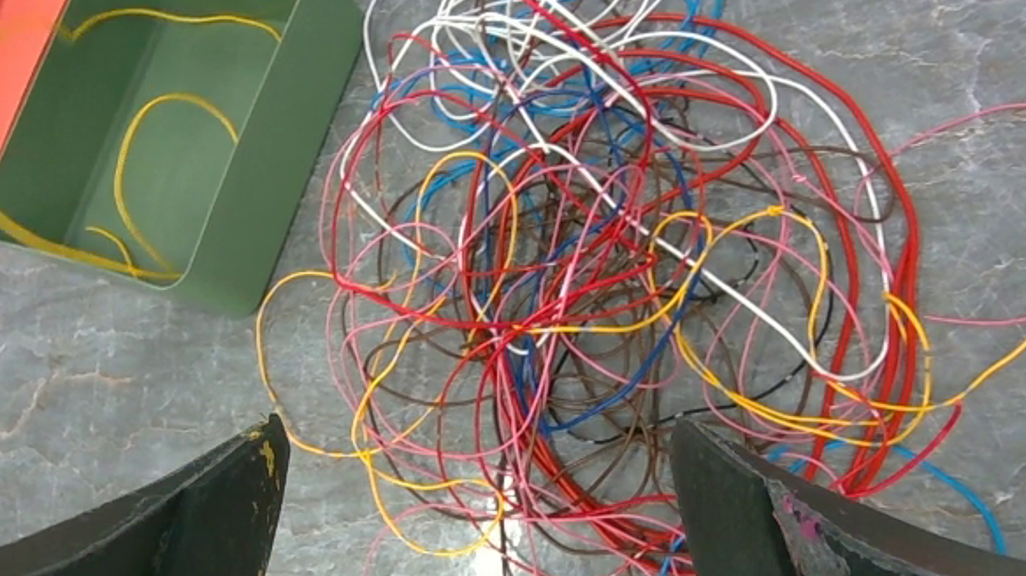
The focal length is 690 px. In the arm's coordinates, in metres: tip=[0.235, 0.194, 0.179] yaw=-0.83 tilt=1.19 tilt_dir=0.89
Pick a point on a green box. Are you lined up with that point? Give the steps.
Green box: at (215, 202)
Spot straight below the gripper: (618, 496)
Gap right in the picture ≈ -0.176 m
Gap up in the picture ≈ 0.144 m
Picture right, in the arm's axes = (cos(yaw), sin(yaw)) = (cos(-0.83), sin(-0.83)) = (0.675, -0.738)
Picture up, in the arm's axes = (-sin(yaw), cos(yaw)) = (0.738, 0.675)
Move = gap right × picture right + gap up × picture up = -0.176 × (0.675, -0.738) + 0.144 × (0.738, 0.675) = (-0.013, 0.227) m
Target = tip + move = (0.235, 0.194) + (-0.013, 0.227) = (0.222, 0.421) m
Distance to move = √((-0.013)² + 0.227²) = 0.227 m
Lined up (within 0.02 m)? 0.227 ≥ 0.02, so no
